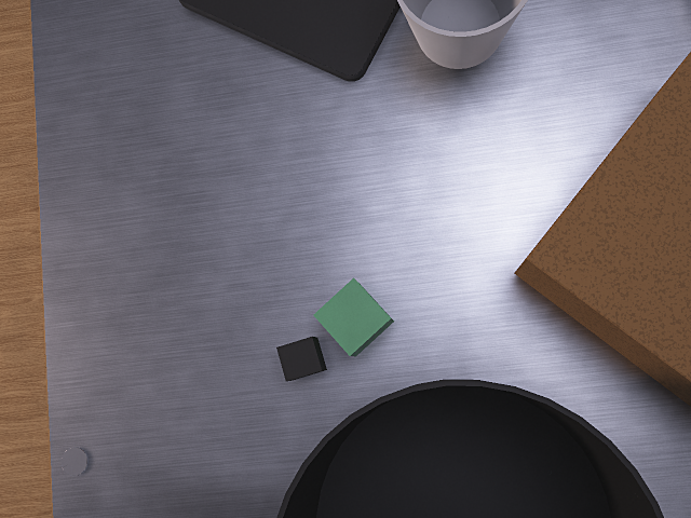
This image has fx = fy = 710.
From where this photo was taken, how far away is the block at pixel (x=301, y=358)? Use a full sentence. The block at pixel (x=301, y=358) has a depth from the camera of 18.3 inches.
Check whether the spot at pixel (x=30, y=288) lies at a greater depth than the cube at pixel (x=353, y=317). Yes
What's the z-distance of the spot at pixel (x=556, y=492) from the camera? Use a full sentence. The depth of the spot at pixel (x=556, y=492) is 17.7 inches.
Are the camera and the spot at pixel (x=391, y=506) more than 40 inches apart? No
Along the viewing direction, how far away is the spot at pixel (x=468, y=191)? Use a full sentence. The spot at pixel (x=468, y=191) has a depth from the camera of 19.2 inches.
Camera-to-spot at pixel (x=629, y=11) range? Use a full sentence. The distance between the lens and the spot at pixel (x=629, y=11) is 19.3 inches.
